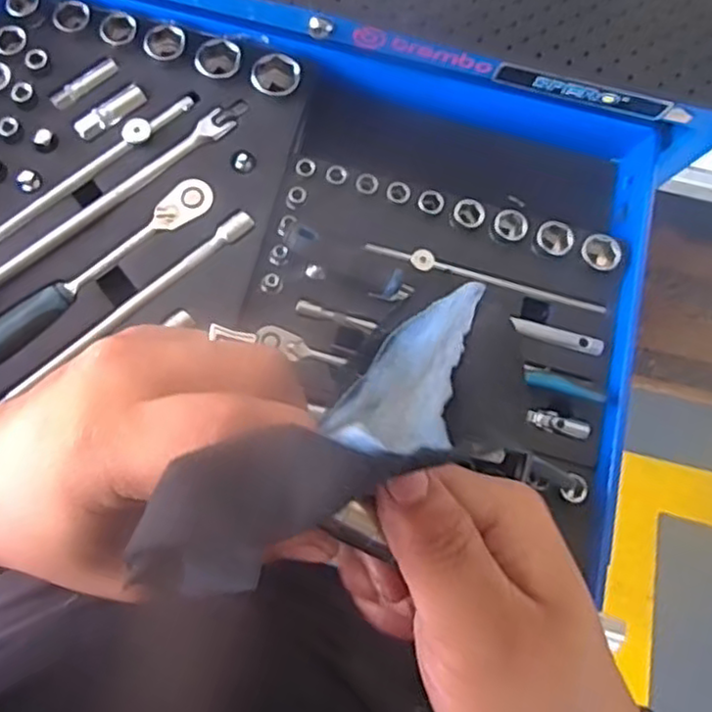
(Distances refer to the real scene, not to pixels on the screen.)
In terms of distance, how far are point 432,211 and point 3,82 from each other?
38.4 centimetres

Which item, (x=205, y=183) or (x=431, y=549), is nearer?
(x=431, y=549)

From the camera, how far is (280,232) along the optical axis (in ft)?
1.776

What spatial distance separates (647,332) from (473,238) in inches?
42.63

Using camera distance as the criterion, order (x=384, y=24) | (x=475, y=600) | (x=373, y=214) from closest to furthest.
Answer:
(x=475, y=600) → (x=384, y=24) → (x=373, y=214)

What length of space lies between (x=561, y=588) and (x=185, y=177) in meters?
0.431

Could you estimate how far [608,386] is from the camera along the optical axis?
0.555 m

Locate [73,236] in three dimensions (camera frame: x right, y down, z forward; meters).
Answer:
(-0.233, -0.099, 0.510)

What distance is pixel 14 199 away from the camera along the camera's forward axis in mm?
504

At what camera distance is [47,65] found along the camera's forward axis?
52.3 centimetres

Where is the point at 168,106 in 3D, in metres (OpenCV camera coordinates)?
(-0.164, -0.217, 0.540)

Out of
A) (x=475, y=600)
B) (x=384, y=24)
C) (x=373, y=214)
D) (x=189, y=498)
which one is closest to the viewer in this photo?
(x=189, y=498)

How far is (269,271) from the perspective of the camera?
0.536 meters

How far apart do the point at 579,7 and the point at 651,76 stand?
76 mm

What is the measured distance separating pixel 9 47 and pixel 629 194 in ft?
1.815

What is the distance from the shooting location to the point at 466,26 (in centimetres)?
50.6

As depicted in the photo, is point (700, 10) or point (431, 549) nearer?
point (431, 549)

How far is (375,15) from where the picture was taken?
0.497 m

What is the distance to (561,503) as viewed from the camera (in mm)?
539

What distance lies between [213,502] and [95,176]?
446mm

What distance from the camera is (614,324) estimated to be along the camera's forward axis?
1.870ft

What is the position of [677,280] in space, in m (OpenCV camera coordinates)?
(0.636, -0.168, 1.495)

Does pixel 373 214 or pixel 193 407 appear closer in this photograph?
pixel 193 407
